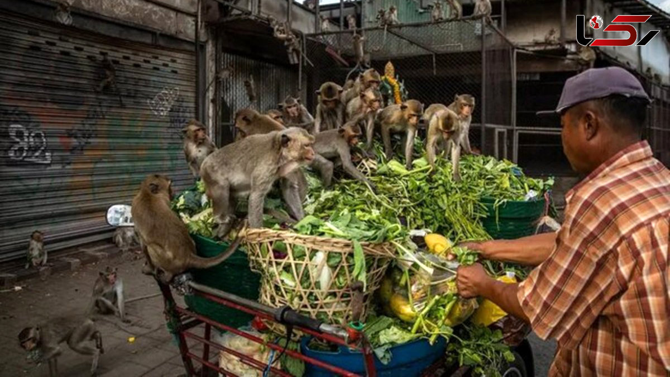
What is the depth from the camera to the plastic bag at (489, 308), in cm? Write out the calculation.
Opposite edges: (507, 275), (484, 326)
Physical size across the line of sight ≈ 30.0 cm
Size in pixels = √((507 − 484)² + (326 − 275)²) = 56 px
Focal length ≈ 500 px
Depth = focal length × physical size / size in pixels = 500 × 30.0 / 56 = 267.9 cm
